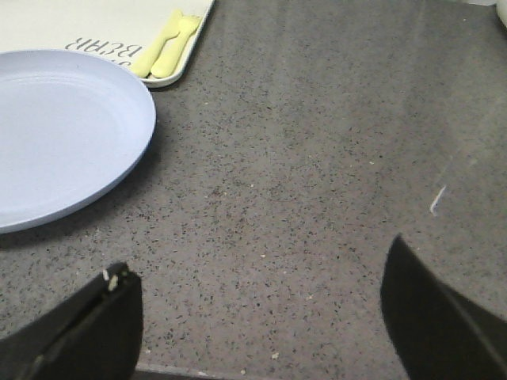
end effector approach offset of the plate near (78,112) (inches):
11
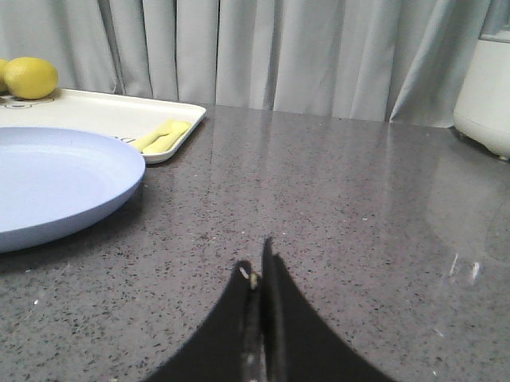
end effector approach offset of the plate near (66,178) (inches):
10
